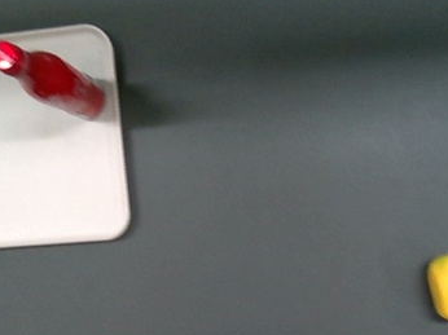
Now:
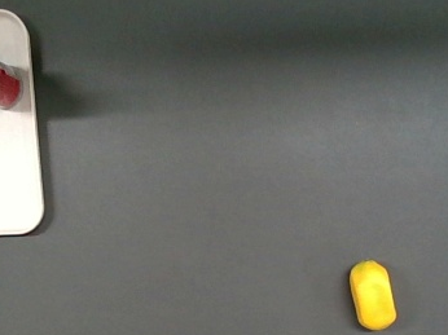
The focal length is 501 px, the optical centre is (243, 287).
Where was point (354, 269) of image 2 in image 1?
[433, 263]
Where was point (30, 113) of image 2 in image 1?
[114, 123]
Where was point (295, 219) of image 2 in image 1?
[373, 217]
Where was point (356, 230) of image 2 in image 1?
[433, 226]
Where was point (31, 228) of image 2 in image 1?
[116, 233]
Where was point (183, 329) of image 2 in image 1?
[265, 325]
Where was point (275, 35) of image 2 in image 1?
[351, 41]
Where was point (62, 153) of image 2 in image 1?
[146, 160]
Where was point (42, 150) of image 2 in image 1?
[126, 158]
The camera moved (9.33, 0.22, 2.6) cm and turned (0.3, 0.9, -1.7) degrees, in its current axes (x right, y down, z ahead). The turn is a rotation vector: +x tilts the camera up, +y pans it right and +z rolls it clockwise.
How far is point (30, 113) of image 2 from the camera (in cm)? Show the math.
Match in image 1: (114, 123)
Lens distortion: small
Without the rotation = (114, 123) rotated by (-0.3, -0.9, 1.7) degrees = (111, 121)
Disparity in x = 111 - 30 = 81 px
Pixels from centre = 111 - 243 = -132 px
Depth = (focal length · move right - pixels from centre · move ahead) / disparity = (501 · 9.33 - (-132) · 2.6) / 81 = (4674.33 - (-343.2)) / 81 = 5017.53 / 81 = 61.9 cm
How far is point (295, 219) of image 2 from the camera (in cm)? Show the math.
Match in image 1: (373, 217)
Lens distortion: small
Without the rotation = (373, 217) rotated by (-0.3, -0.9, 1.7) degrees = (367, 224)
Disparity in x = 367 - 295 = 72 px
Pixels from centre = 367 - 243 = 124 px
Depth = (focal length · move right - pixels from centre · move ahead) / disparity = (501 · 9.33 - 124 · 2.6) / 72 = (4674.33 - 322.4) / 72 = 4351.93 / 72 = 60.4 cm
